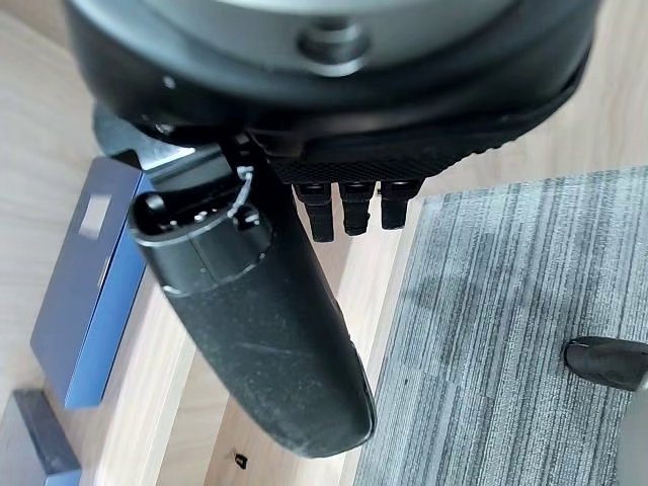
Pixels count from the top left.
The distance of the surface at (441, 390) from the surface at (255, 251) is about 60 cm.
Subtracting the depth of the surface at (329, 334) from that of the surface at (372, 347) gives 50 cm.
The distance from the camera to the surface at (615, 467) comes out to 42 cm.
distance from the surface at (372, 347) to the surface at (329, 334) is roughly 53 cm
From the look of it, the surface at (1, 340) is 44 cm from the camera.
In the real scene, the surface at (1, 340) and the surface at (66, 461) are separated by 22 cm, point to point.
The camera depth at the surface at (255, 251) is 7 cm.
